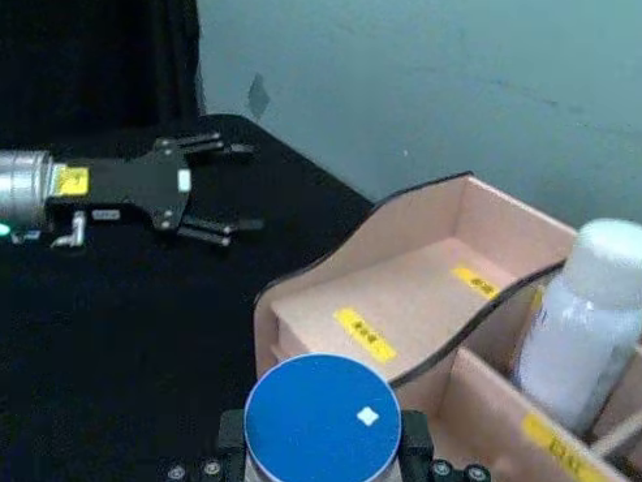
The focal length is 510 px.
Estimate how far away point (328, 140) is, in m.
0.69
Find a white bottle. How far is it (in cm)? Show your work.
Position in the image: (590, 308)
Endpoints: (544, 410), (637, 224)
Size in the image = √((637 − 544)² + (410 − 224)²) = 208 px
True size ≈ 9.8 cm
Distance = focal length × true size / size in the image = 510 × 9.8 / 208 = 24.0 cm
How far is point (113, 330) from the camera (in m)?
0.43
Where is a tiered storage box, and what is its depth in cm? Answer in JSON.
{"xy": [408, 293], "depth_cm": 35.6}
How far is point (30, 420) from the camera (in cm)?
35.8
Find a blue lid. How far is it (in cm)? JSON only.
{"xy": [321, 427], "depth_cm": 15.2}
